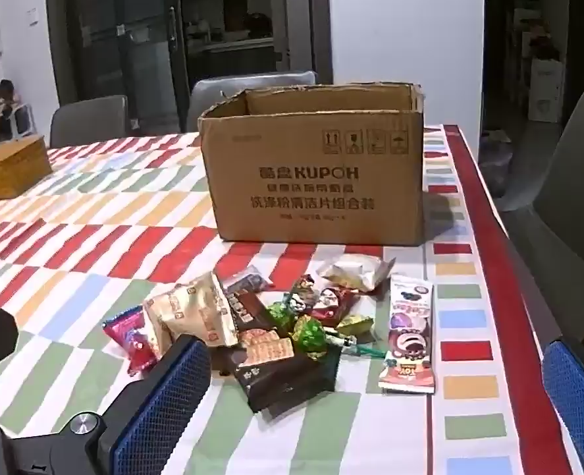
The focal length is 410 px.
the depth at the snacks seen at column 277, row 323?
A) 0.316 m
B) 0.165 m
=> A) 0.316 m
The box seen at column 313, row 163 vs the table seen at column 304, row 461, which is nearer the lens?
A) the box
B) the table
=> B) the table
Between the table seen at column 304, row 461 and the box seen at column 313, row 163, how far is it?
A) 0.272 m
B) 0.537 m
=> A) 0.272 m
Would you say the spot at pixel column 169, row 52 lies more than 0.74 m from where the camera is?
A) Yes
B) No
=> A) Yes
